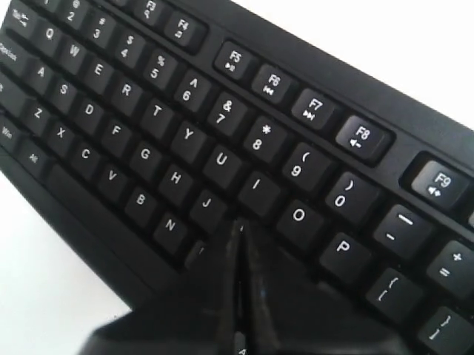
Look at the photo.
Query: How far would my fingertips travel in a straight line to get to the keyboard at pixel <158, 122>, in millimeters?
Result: 76 mm, roughly.
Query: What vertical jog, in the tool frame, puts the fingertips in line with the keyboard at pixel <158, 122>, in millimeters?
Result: Move the gripper 34 mm up.
